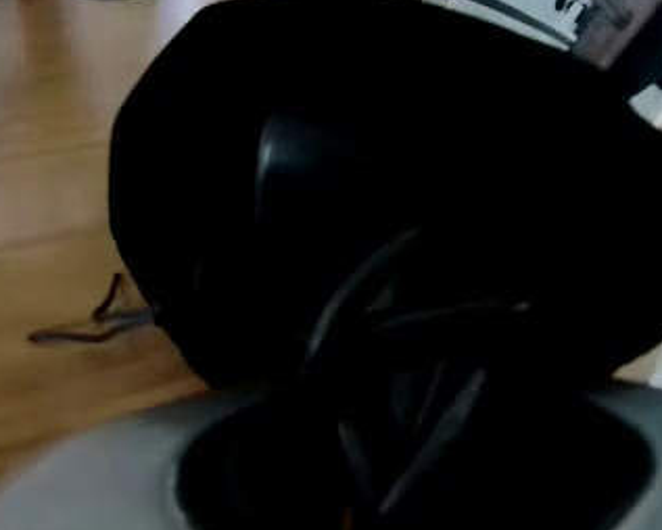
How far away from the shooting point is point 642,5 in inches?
22.65

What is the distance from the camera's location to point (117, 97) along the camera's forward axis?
0.176m

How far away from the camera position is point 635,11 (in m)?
0.607

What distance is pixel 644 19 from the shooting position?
0.616m

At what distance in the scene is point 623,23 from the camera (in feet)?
2.212

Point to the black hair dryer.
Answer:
(410, 153)

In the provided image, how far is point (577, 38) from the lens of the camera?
730 millimetres
